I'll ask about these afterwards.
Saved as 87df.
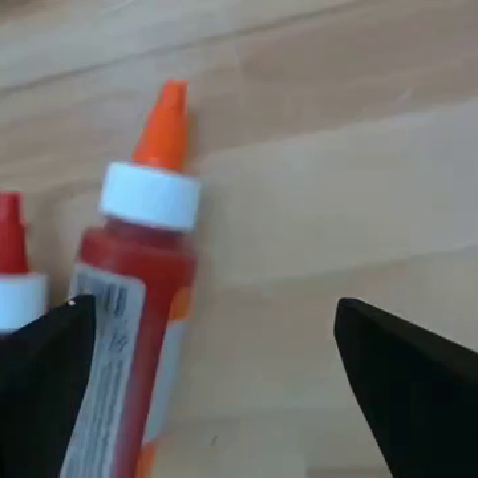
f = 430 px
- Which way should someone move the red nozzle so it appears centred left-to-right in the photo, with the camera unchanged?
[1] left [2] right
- 2
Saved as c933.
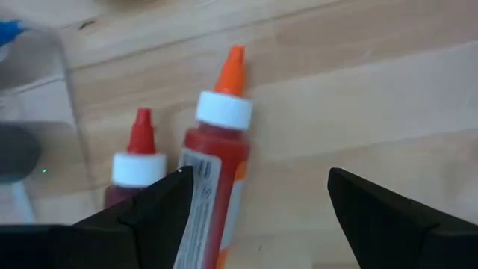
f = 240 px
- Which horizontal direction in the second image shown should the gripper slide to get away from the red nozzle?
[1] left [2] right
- 2
